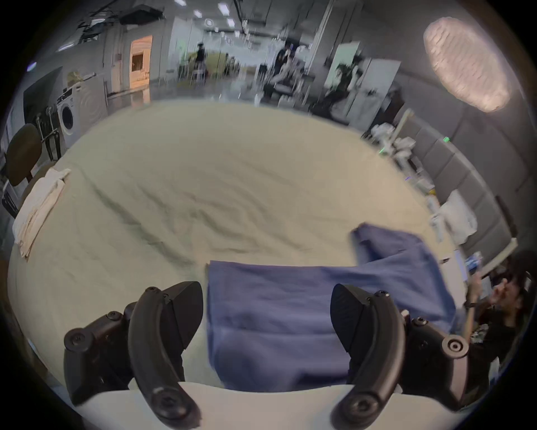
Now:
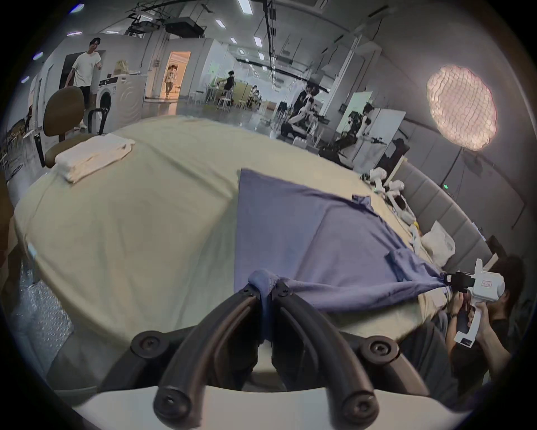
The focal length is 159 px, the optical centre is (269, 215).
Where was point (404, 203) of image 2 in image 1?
[418, 164]
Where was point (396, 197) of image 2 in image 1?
[408, 159]
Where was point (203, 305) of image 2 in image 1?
out of view
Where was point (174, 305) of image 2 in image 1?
out of view
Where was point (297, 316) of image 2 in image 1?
on the gripper
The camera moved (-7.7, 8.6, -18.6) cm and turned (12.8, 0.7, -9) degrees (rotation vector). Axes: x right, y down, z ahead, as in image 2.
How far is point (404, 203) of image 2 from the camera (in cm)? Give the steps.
In image 1: (418, 164)
Lens distortion: too large to triangulate
Depth: about 83.0 cm
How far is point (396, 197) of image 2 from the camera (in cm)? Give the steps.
In image 1: (408, 159)
Lens distortion: too large to triangulate
Depth: about 89.8 cm
